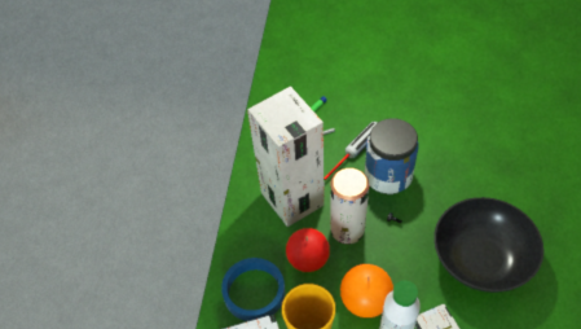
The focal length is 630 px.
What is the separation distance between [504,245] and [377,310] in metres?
0.23

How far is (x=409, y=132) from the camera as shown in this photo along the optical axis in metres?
0.96

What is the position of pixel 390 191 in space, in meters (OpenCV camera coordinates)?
(0.158, 0.043, 1.006)

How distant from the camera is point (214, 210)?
207.8cm

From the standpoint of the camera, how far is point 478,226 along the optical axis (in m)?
0.96

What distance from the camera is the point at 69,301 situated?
6.281ft

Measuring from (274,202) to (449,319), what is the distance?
0.31 meters

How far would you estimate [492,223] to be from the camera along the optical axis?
3.151ft

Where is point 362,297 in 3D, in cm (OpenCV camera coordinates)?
(9.8, 18.0, 85.2)

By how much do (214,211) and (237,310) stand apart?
1.20 m

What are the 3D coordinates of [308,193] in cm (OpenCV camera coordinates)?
(2.7, 4.5, 95.6)

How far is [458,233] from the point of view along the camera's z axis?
0.96 metres

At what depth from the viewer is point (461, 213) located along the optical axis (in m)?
0.96

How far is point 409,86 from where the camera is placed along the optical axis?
1149mm

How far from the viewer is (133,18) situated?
103.91 inches
